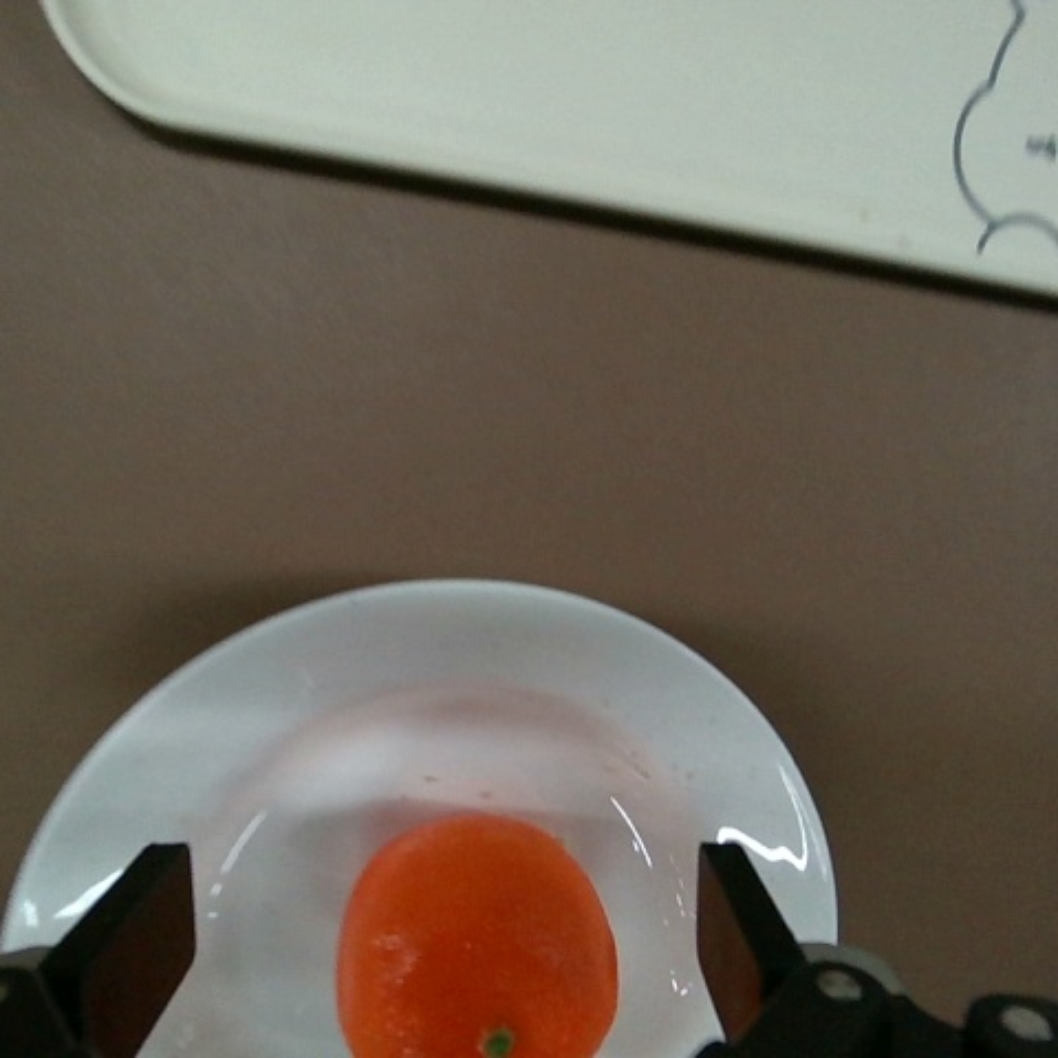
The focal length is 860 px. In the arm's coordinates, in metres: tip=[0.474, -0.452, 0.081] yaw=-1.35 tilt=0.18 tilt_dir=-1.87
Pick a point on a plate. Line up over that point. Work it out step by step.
Plate: at (369, 715)
Where the gripper would land: (420, 710)
Offset right in the image: about -0.015 m
Offset up in the image: about -0.001 m
Image right, in the arm's axes = (cos(yaw), sin(yaw)) = (cos(-1.35), sin(-1.35)) = (0.219, -0.976)
Image up, in the arm's axes = (-sin(yaw), cos(yaw)) = (0.976, 0.219)
Move = offset right * image right + offset up * image up = -0.015 * (0.219, -0.976) + (-0.001) * (0.976, 0.219) = (-0.004, 0.014) m
Target = tip + move = (0.474, -0.452) + (-0.004, 0.014) = (0.470, -0.438) m
Distance to move = sqrt((-0.004)^2 + 0.014^2) = 0.015 m
Lined up before moving (within 0.02 m)? 0.015 < 0.02, so yes
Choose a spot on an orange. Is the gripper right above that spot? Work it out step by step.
Orange: at (477, 948)
Where the gripper would land: (420, 710)
Offset right in the image: about 0.009 m
Offset up in the image: about -0.044 m
Image right, in the arm's axes = (cos(yaw), sin(yaw)) = (cos(-1.35), sin(-1.35)) = (0.219, -0.976)
Image up, in the arm's axes = (-sin(yaw), cos(yaw)) = (0.976, 0.219)
Move = offset right * image right + offset up * image up = 0.009 * (0.219, -0.976) + (-0.044) * (0.976, 0.219) = (-0.041, -0.018) m
Target = tip + move = (0.474, -0.452) + (-0.041, -0.018) = (0.433, -0.470) m
Distance to move = sqrt((-0.041)^2 + (-0.018)^2) = 0.045 m
Lined up (within 0.02 m)? 0.045 >= 0.02, so no
